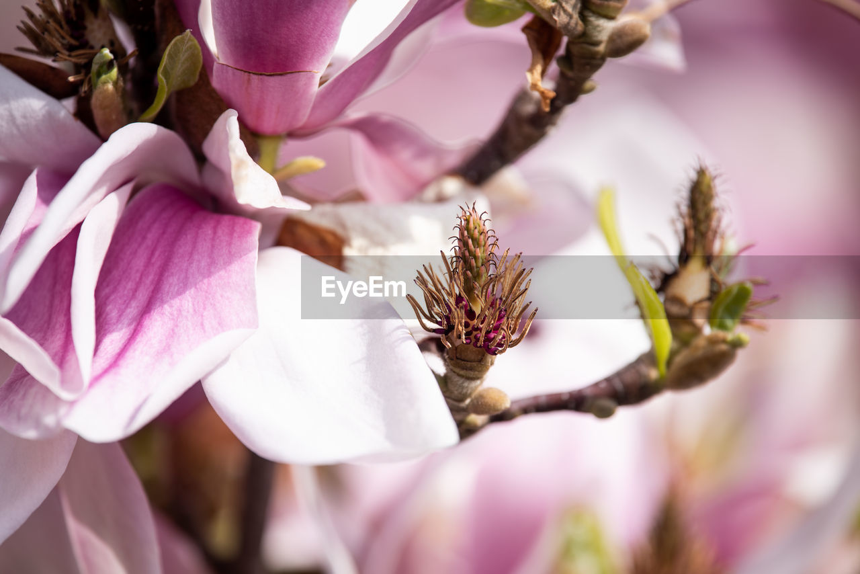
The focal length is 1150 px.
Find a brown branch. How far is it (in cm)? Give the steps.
Location: (589, 396)
Endpoints: (462, 429), (658, 377)
Size in the image = √((658 − 462)² + (429 − 377)²) = 203 px
True size ≈ 4.5 cm
Distance = focal length × true size ÷ size in the image = 1150 × 4.5 ÷ 203 = 25.5 cm
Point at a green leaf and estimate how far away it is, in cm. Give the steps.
Location: (636, 283)
Endpoints: (600, 190), (664, 374)
Size in the image = √((664 − 600)² + (374 − 190)²) = 195 px
True size ≈ 4.3 cm
Distance = focal length × true size ÷ size in the image = 1150 × 4.3 ÷ 195 = 25.4 cm
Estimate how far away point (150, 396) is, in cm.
20.6
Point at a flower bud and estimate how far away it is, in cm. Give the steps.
Location: (107, 95)
Endpoints: (103, 48), (109, 136)
Size in the image = √((109 − 103)² + (136 − 48)²) = 88 px
True size ≈ 1.8 cm
Distance = focal length × true size ÷ size in the image = 1150 × 1.8 ÷ 88 = 23.5 cm
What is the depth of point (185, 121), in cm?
24.7
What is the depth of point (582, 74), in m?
0.25
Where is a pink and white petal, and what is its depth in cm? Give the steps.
Location: (327, 380)
Endpoints: (244, 343), (456, 439)
Size in the image = √((456 − 244)² + (439 − 343)²) = 233 px
True size ≈ 4.4 cm
Distance = focal length × true size ÷ size in the image = 1150 × 4.4 ÷ 233 = 21.7 cm
